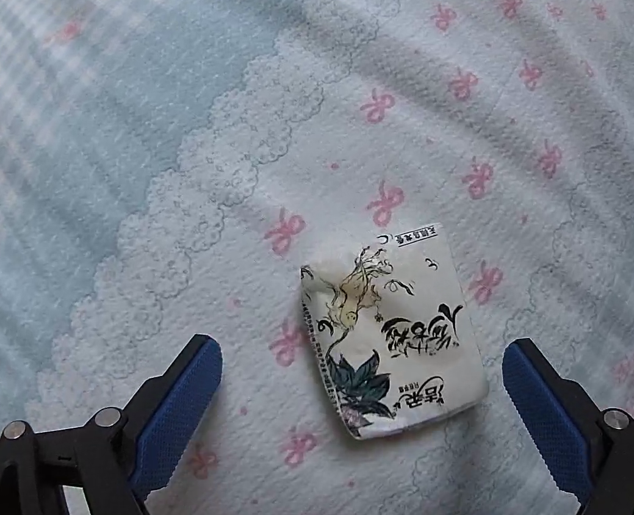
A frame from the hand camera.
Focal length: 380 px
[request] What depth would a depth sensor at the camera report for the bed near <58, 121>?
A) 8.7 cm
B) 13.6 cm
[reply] B
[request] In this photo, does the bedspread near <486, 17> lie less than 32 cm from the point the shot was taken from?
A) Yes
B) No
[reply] A
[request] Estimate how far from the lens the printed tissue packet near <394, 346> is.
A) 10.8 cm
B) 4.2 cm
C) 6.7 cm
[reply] A
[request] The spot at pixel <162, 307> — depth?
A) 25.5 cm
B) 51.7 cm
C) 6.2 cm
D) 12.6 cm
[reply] D
